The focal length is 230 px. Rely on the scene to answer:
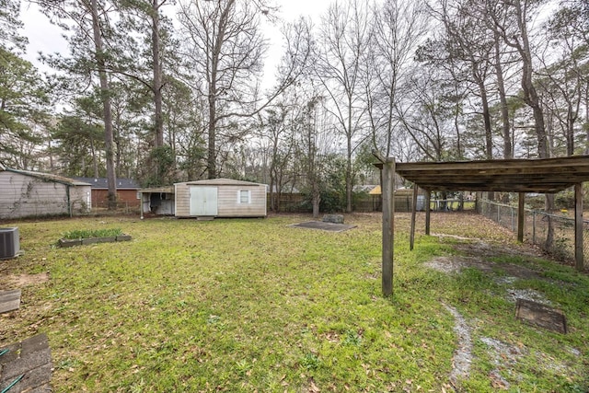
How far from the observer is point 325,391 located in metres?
1.99

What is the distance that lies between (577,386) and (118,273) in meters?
6.63

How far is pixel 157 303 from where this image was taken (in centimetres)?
346

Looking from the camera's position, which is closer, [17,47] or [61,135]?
[17,47]

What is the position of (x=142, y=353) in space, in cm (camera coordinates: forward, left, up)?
(241, 161, -166)

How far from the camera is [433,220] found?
1254 centimetres

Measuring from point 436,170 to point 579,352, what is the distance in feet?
8.51

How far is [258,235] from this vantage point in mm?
8609

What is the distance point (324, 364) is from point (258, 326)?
3.26 feet

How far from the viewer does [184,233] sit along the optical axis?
28.8 ft

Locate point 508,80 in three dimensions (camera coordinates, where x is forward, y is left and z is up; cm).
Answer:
(914, -858, 465)

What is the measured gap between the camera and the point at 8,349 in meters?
2.46

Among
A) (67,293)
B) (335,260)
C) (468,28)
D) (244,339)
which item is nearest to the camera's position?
(244,339)

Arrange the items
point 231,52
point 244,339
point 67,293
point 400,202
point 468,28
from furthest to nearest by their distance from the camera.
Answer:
point 400,202 → point 231,52 → point 468,28 → point 67,293 → point 244,339

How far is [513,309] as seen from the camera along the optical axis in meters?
3.35

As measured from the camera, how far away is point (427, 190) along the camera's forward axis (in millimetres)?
7578

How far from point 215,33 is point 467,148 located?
18651 millimetres

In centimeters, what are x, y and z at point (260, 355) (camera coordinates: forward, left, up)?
(240, 35, -167)

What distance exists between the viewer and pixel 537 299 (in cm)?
363

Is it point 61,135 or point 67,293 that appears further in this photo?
point 61,135

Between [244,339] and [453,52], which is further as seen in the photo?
[453,52]

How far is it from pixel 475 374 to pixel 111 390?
10.9 feet

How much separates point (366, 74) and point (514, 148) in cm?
1331
